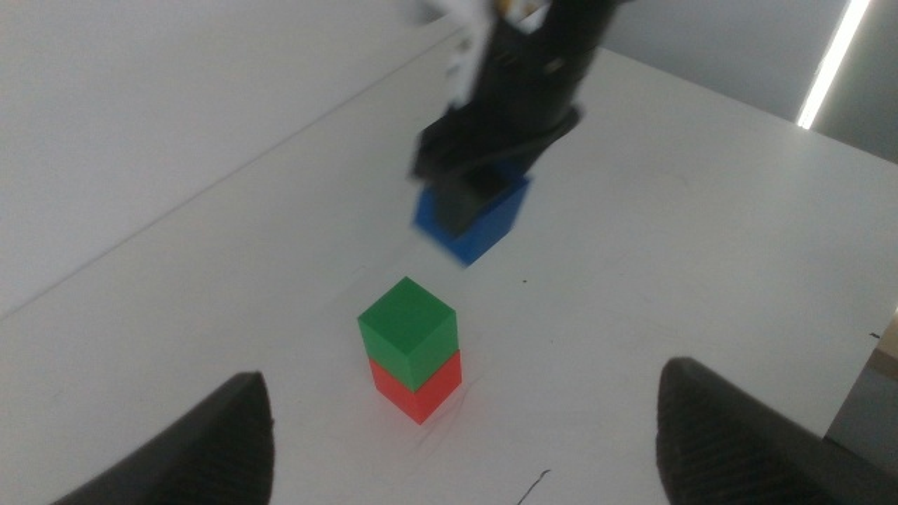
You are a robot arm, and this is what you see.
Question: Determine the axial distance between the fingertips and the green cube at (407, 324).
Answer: I'd say 0.30 m.

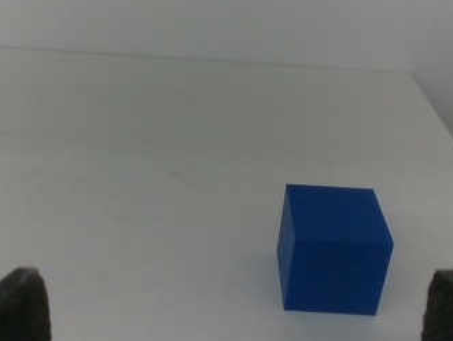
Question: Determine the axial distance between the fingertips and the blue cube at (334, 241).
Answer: I'd say 0.18 m.

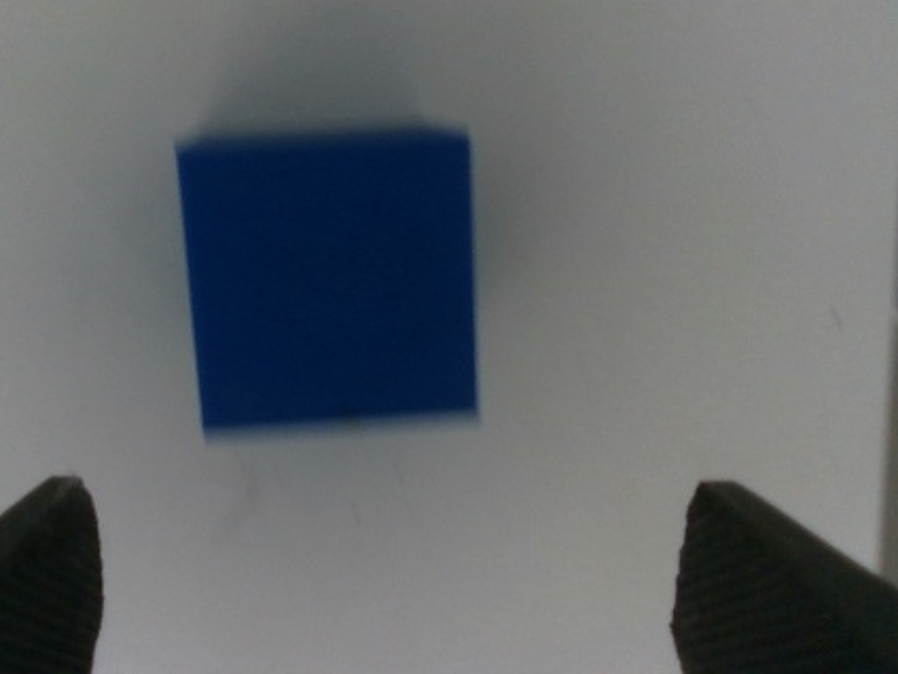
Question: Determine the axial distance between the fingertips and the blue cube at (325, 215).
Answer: I'd say 0.06 m.

